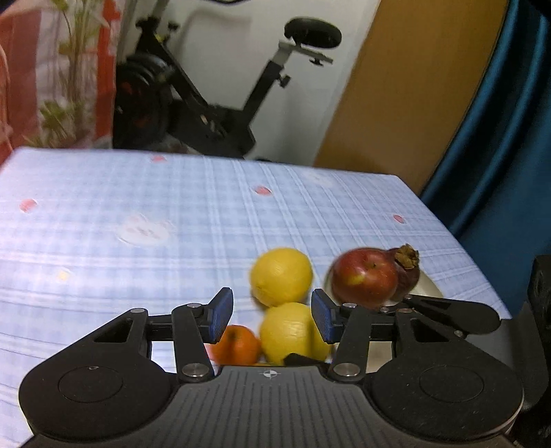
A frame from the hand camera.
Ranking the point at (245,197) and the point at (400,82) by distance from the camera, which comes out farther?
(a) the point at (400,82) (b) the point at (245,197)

a

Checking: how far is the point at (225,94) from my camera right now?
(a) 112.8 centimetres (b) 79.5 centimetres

a

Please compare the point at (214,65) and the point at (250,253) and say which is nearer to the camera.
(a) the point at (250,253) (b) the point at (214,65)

a

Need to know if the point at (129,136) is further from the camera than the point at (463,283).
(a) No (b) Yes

b

